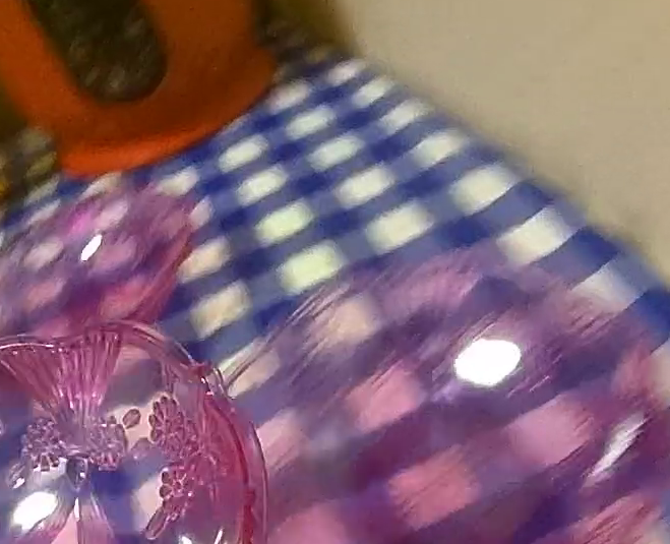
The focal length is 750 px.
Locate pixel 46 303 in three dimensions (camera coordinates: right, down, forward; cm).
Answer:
(-19.3, 1.7, 48.6)

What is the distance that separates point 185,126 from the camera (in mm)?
584

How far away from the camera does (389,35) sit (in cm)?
54.7

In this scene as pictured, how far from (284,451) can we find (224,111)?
0.349 m

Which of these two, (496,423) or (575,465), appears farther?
(496,423)

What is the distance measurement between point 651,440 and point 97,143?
19.05 inches

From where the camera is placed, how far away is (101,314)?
0.456 m

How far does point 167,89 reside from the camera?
0.554m

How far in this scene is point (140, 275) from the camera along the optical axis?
47.5 centimetres

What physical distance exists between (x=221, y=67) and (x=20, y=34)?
156 millimetres

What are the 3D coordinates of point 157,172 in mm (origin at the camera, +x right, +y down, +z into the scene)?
(-135, -80, 579)

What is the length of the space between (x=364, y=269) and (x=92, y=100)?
0.264 metres

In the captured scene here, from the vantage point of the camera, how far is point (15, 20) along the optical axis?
1.625ft

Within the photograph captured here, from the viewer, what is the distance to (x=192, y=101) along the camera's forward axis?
1.893 ft

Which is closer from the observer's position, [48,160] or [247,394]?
[247,394]

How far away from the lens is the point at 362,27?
584 millimetres

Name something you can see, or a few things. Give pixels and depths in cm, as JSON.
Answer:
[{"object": "smaller pink plate", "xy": [79, 270], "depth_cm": 50.4}, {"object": "larger pink plate", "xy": [455, 454], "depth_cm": 30.5}]

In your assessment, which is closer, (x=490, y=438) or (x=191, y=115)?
(x=490, y=438)
